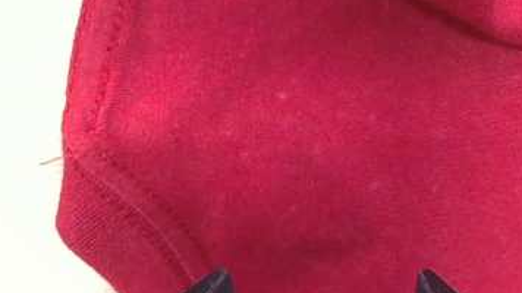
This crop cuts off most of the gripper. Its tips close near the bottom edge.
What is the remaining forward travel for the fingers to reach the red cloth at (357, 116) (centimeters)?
Estimated 4.1cm.
